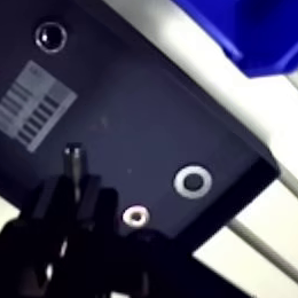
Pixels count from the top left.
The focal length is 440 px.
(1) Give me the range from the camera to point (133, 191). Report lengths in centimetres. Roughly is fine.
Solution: 28
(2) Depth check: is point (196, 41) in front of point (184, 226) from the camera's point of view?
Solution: yes
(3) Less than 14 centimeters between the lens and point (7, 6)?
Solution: no
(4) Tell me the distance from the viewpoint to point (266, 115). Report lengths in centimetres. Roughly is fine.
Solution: 27
